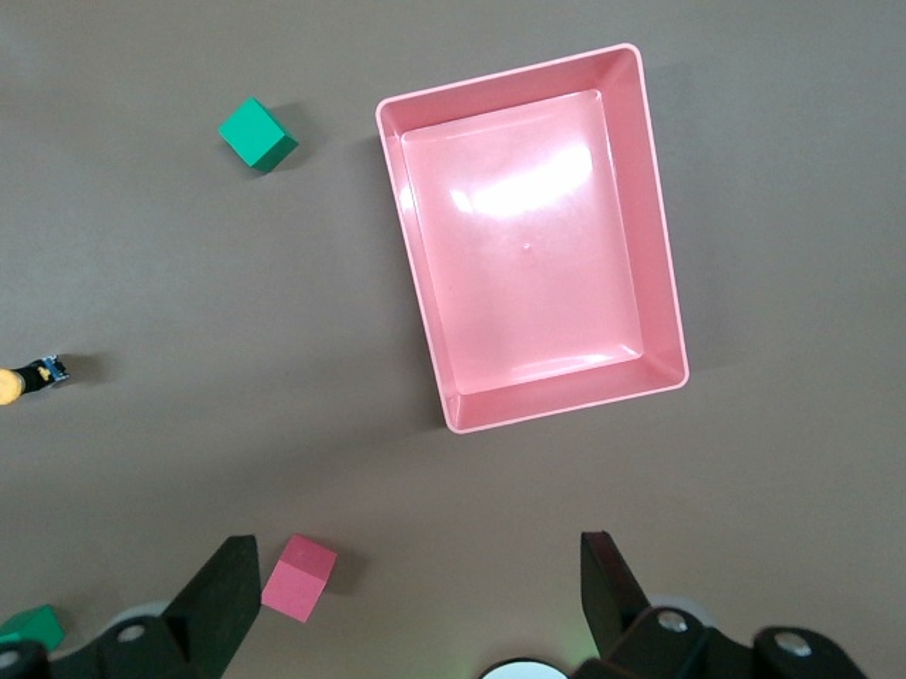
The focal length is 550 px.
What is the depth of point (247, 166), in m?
0.592
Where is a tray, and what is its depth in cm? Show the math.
Position in the image: (426, 297)
Opposite edges: (505, 73), (579, 407)
Size in the image = √((579 − 505)² + (407 − 73)²) = 342 px
True size ≈ 32.1 cm
Depth = focal length × true size ÷ size in the image = 550 × 32.1 ÷ 342 = 51.6 cm
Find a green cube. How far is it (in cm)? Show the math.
Position in the image: (256, 135)
Opposite edges: (238, 155), (275, 118)
Size in the image = √((275 − 238)² + (155 − 118)²) = 52 px
True size ≈ 5.2 cm
Depth = focal length × true size ÷ size in the image = 550 × 5.2 ÷ 52 = 55.0 cm
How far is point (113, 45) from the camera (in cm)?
57.0
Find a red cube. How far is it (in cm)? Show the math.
Position in the image: (299, 577)
Opposite edges: (274, 565), (323, 590)
Size in the image = √((323 − 274)² + (590 − 565)²) = 55 px
True size ≈ 6.1 cm
Depth = focal length × true size ÷ size in the image = 550 × 6.1 ÷ 55 = 61.0 cm
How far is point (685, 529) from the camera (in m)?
0.663
